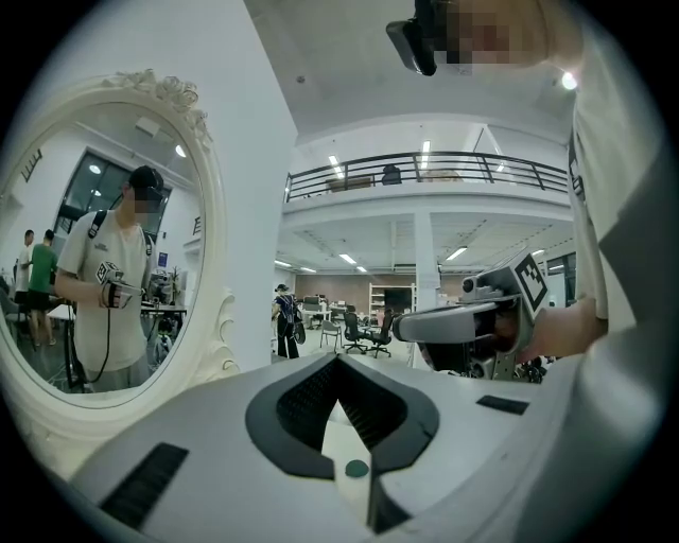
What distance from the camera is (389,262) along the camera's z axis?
5104mm

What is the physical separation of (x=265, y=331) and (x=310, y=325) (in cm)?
481.2

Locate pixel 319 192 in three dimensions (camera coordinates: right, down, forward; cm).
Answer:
(-37.4, -152.2, 292.0)

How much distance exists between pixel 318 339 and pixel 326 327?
0.534 metres

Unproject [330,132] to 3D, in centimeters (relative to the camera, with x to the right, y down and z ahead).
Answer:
(-20.1, -323.9, 304.5)

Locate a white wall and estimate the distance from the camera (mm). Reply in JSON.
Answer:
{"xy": [255, 159], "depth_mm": 429}

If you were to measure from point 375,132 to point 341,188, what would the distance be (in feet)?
7.230

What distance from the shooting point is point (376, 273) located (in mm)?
5037

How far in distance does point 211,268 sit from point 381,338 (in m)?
3.708

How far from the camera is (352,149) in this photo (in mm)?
3582

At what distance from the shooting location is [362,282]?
489.1cm

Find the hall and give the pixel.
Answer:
[283,317]

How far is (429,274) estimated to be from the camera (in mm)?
2018

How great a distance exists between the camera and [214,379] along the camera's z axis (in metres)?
0.274

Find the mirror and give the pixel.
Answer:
(96, 245)

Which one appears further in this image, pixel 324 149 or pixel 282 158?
pixel 324 149

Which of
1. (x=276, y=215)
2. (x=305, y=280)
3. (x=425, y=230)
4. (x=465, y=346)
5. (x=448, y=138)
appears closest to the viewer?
(x=465, y=346)

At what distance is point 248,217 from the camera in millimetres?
437

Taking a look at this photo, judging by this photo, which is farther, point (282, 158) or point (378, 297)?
point (378, 297)

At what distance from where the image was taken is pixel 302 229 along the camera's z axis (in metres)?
3.043
